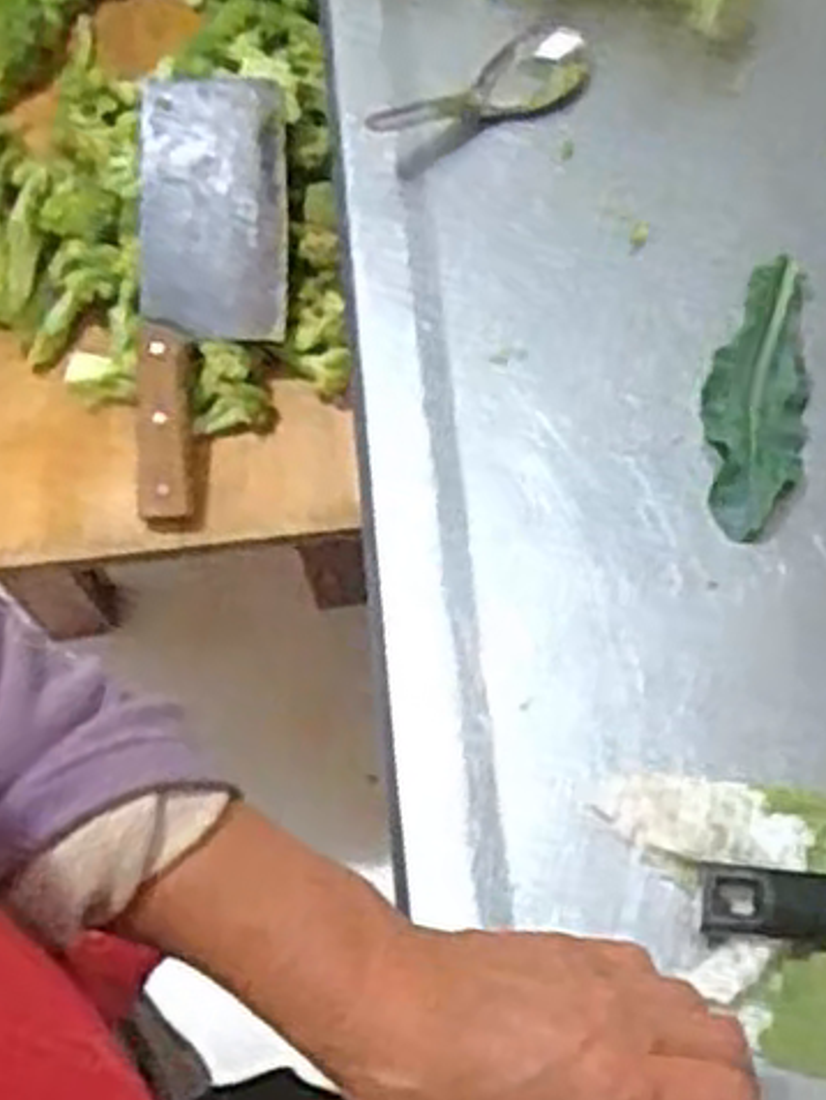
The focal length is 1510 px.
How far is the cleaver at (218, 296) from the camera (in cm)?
94.3
